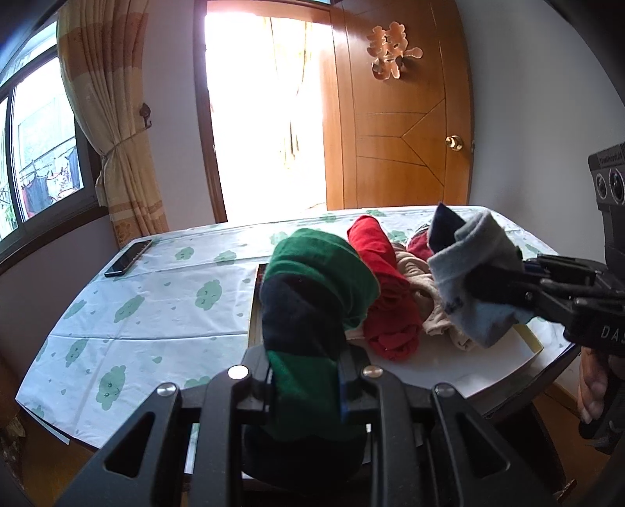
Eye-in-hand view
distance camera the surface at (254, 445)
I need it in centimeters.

It's about 7.3cm away.

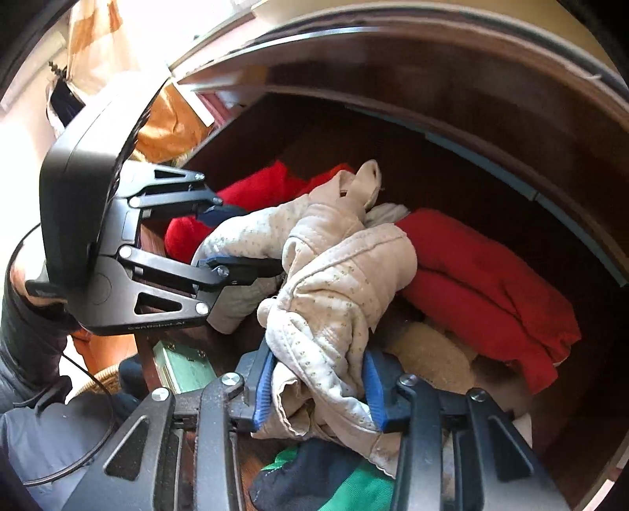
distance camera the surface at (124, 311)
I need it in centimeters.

It's about 8.0cm away.

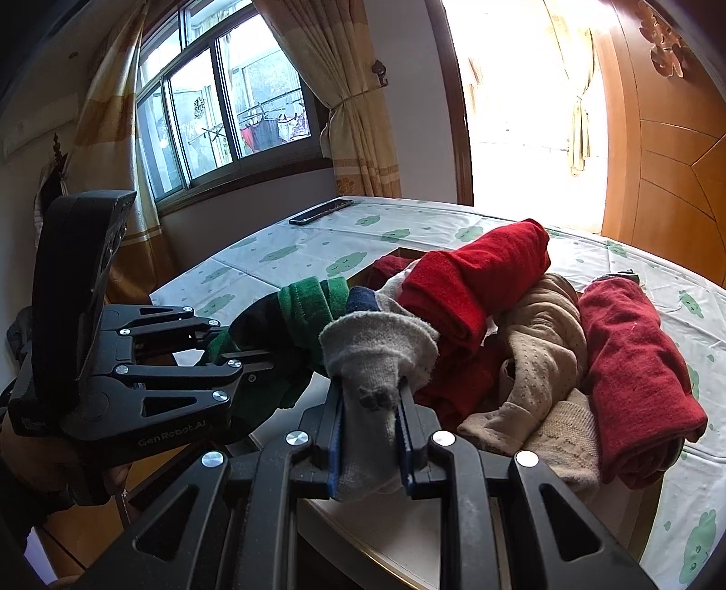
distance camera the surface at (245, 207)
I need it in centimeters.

It's about 132.4cm away.

